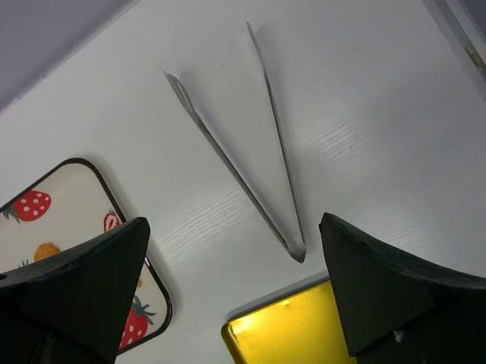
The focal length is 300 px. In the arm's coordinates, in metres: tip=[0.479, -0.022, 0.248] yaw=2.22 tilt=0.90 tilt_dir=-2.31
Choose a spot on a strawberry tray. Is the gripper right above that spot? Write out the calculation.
Strawberry tray: at (70, 206)
Spot straight below the gripper: (280, 200)
Gap right in the picture ≈ -0.294 m
Gap up in the picture ≈ -0.008 m
Picture right, in the arm's axes = (cos(yaw), sin(yaw)) = (cos(2.22), sin(2.22)) = (-0.605, 0.797)
Picture up, in the arm's axes = (-sin(yaw), cos(yaw)) = (-0.797, -0.605)
Move = gap right × picture right + gap up × picture up = -0.294 × (-0.605, 0.797) + (-0.008) × (-0.797, -0.605) = (0.184, -0.229) m
New position = tip + move = (0.479, -0.022) + (0.184, -0.229) = (0.663, -0.251) m
Length of the move = √(0.184² + (-0.229)²) = 0.294 m
Lined up (within 0.02 m)? 0.294 ≥ 0.02, so no
